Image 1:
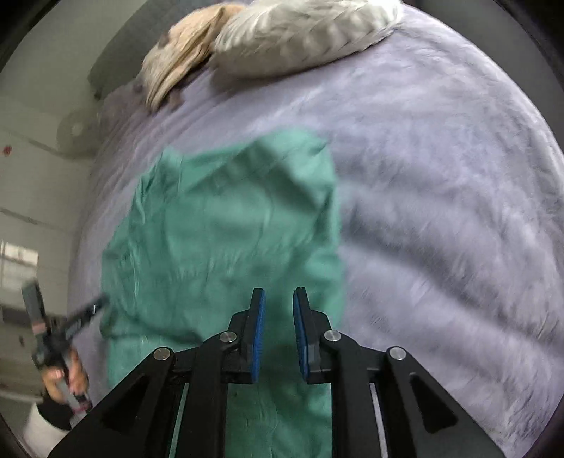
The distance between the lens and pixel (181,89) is 398 millimeters.
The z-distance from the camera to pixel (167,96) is 431 millimeters.
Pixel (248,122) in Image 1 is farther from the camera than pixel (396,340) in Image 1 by 120 millimeters.
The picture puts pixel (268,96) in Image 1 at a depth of 238 millimeters.
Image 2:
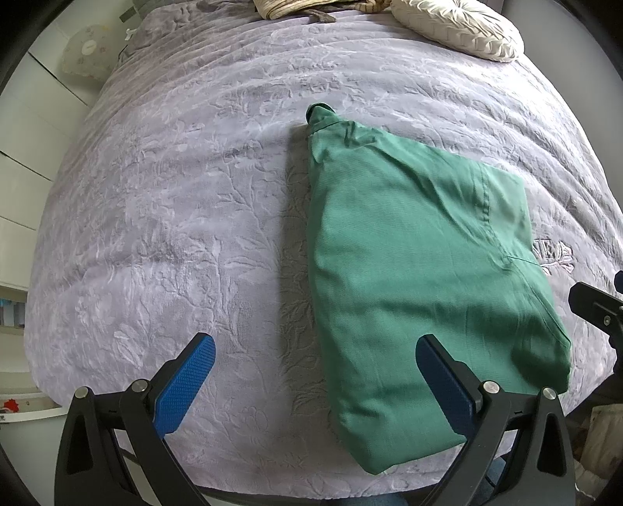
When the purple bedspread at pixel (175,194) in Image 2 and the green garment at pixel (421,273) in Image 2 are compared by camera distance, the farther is the purple bedspread.
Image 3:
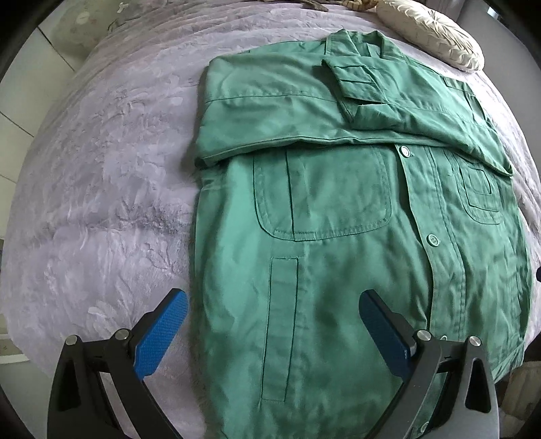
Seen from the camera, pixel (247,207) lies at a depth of 176 millimeters.
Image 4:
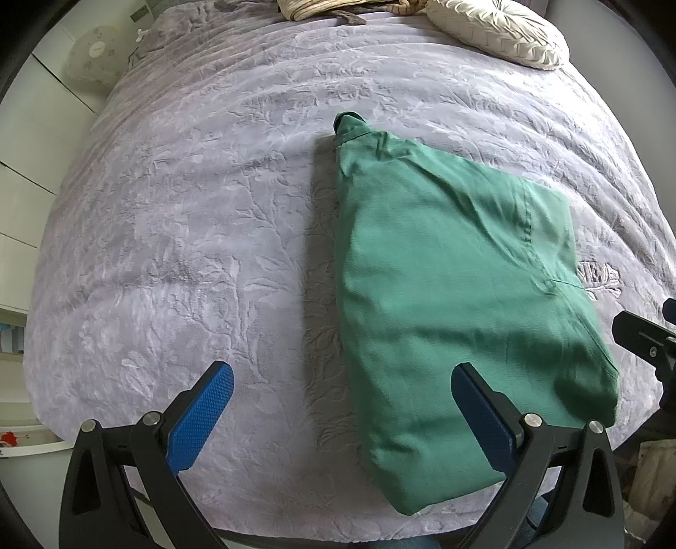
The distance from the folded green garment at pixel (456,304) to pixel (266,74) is 478 millimeters.
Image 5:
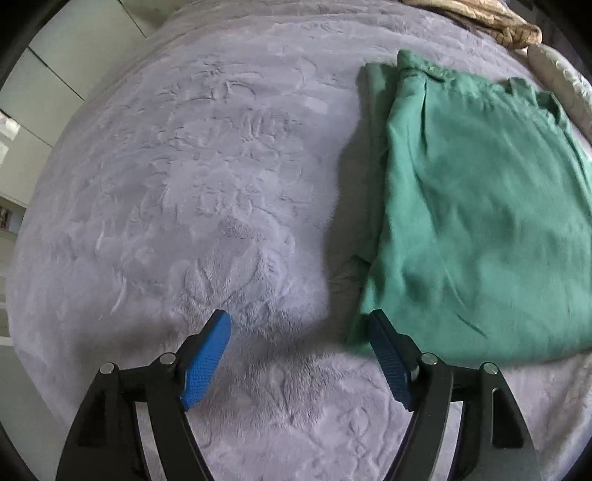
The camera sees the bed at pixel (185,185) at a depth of 155 millimeters.
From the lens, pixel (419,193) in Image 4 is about 197 millimeters away.
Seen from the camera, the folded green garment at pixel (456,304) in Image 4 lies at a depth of 172 millimeters.
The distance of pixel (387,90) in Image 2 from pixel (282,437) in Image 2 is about 456 millimeters.
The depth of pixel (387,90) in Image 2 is 272 millimeters.
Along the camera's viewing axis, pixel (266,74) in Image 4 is 335 millimeters out.
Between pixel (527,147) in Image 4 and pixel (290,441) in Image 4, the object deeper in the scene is pixel (527,147) in Image 4.
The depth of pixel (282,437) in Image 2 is 193 millimeters.
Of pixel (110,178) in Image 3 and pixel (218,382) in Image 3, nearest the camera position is pixel (218,382) in Image 3.
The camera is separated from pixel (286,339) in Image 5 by 121 millimeters.
